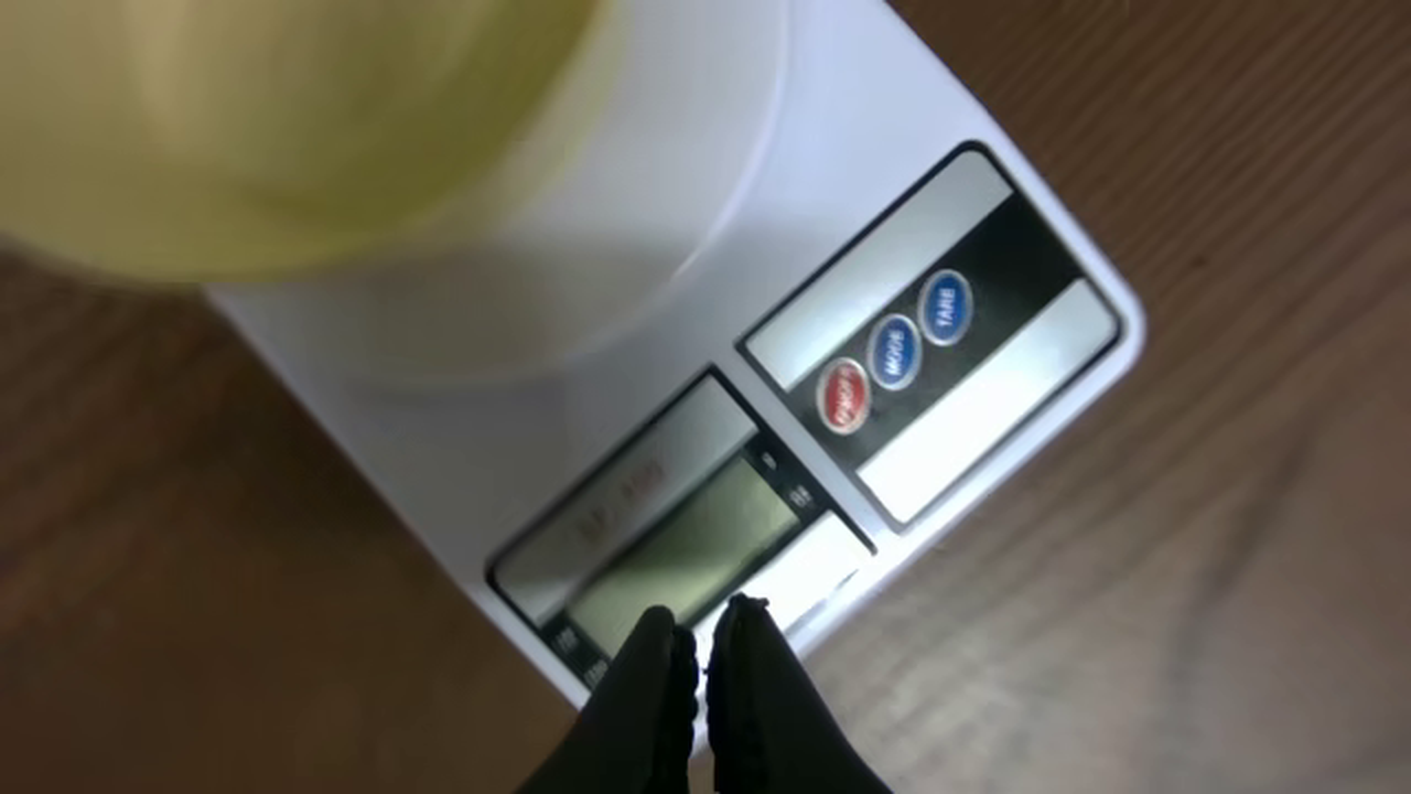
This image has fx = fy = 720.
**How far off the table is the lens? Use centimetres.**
17.3cm

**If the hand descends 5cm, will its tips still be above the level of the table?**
yes

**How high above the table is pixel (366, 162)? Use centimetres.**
4.4cm

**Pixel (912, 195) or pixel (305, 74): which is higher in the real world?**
pixel (305, 74)

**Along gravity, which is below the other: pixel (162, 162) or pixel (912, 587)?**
pixel (912, 587)

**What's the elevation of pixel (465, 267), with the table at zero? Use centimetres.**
3.7cm

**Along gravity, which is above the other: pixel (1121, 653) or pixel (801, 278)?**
pixel (801, 278)

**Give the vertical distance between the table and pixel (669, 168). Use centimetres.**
3.3cm

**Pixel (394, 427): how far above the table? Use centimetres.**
2.3cm

